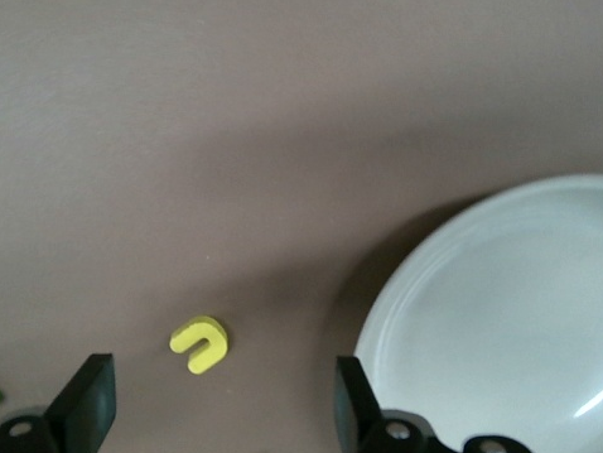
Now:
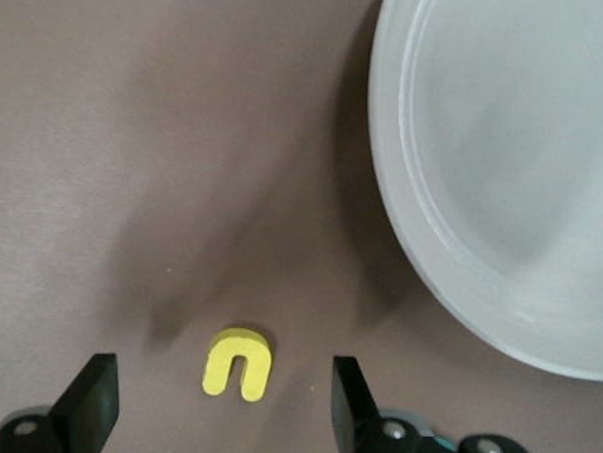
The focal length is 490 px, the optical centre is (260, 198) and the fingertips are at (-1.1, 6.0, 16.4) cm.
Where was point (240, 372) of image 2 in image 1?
[201, 349]
